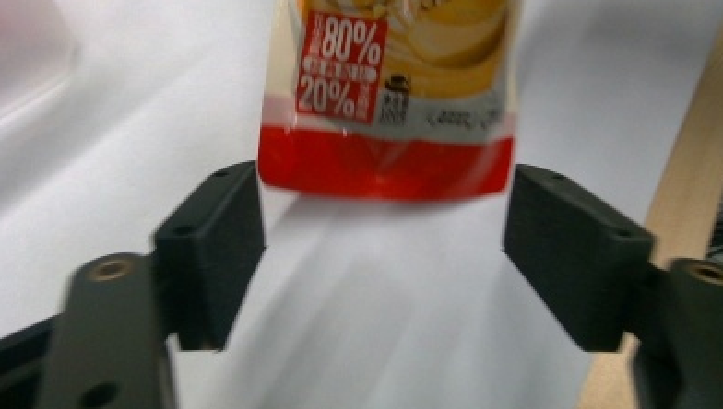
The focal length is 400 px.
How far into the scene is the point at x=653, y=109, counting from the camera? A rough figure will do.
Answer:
Approx. 177 mm
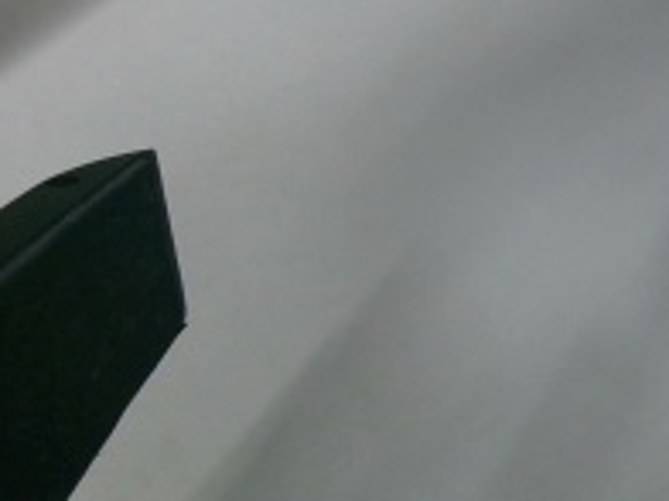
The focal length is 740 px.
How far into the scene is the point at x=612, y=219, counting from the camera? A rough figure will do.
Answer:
Approx. 133 mm
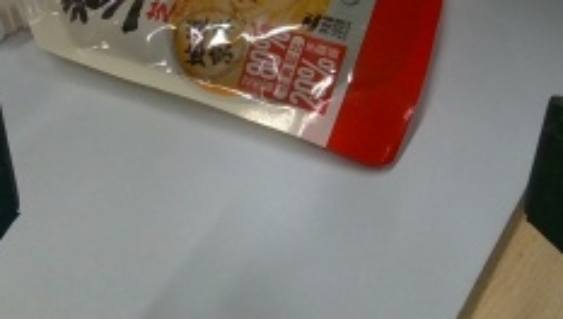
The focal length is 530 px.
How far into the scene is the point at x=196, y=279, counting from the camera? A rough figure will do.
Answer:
Approx. 145 mm
